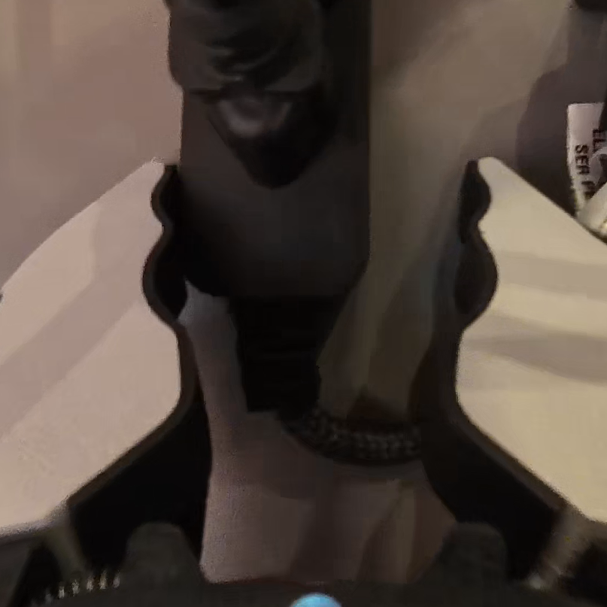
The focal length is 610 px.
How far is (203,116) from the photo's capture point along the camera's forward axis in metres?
0.112

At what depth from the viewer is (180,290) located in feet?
0.352

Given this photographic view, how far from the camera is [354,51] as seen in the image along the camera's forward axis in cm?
11.1

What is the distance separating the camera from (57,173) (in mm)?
144

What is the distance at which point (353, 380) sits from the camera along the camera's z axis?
0.476 feet

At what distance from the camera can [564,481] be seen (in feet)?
0.220
